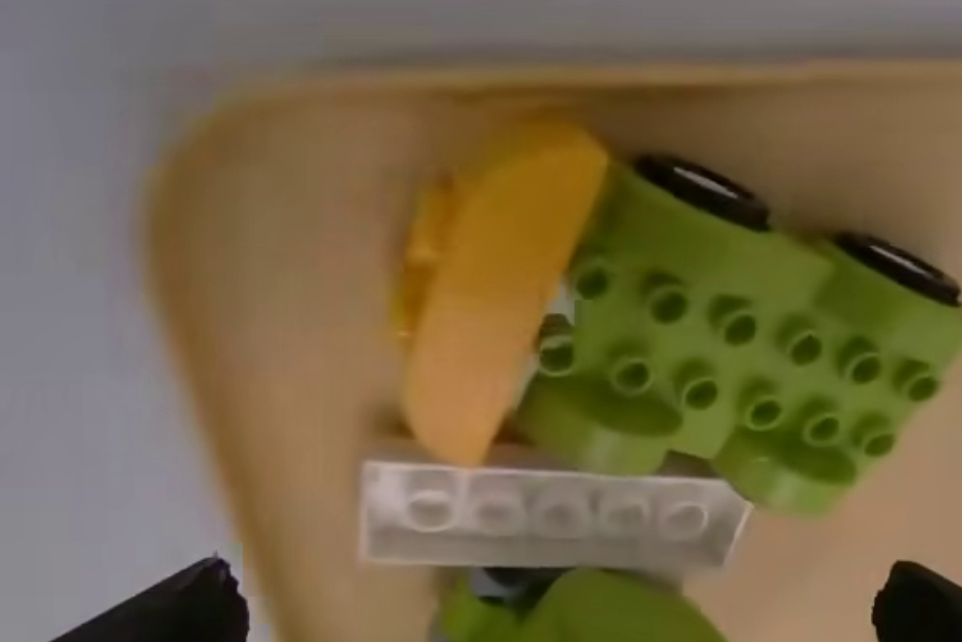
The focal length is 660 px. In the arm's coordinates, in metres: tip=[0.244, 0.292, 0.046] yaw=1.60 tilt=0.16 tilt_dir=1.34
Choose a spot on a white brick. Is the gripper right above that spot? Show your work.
White brick: at (548, 514)
Going straight down, the gripper lands at: (518, 411)
Gap right in the image: about 0.007 m
Gap up in the image: about -0.036 m
Image right, in the arm's axes = (cos(yaw), sin(yaw)) = (cos(1.60), sin(1.60)) = (-0.029, 1.000)
Image up, in the arm's axes = (-sin(yaw), cos(yaw)) = (-1.000, -0.029)
Move = gap right * image right + gap up * image up = 0.007 * (-0.029, 1.000) + (-0.036) * (-1.000, -0.029) = (0.036, 0.008) m
New position = tip + move = (0.244, 0.292) + (0.036, 0.008) = (0.280, 0.300) m
Length of the move = sqrt(0.036^2 + 0.008^2) = 0.037 m
Lined up (within 0.02 m)? 0.037 >= 0.02, so no
